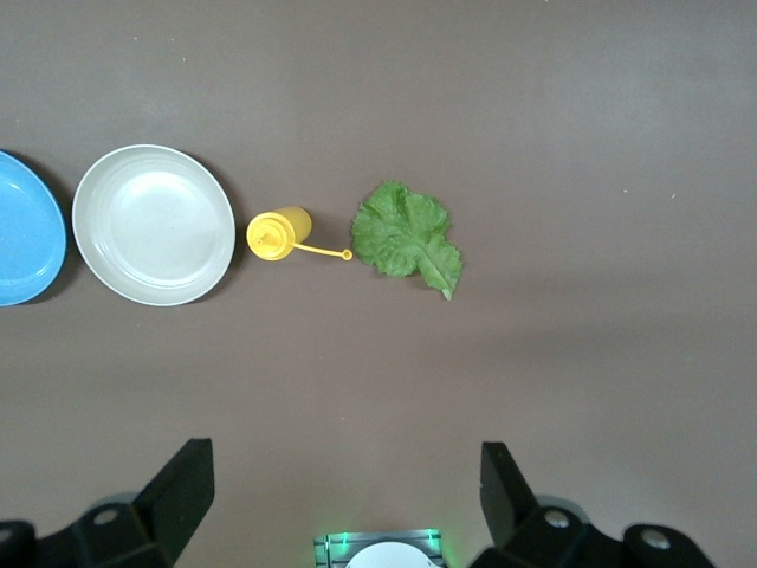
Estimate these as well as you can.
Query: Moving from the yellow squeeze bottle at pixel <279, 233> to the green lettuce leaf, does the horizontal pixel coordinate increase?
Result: yes
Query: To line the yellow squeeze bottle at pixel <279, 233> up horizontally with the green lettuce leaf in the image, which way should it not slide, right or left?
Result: left
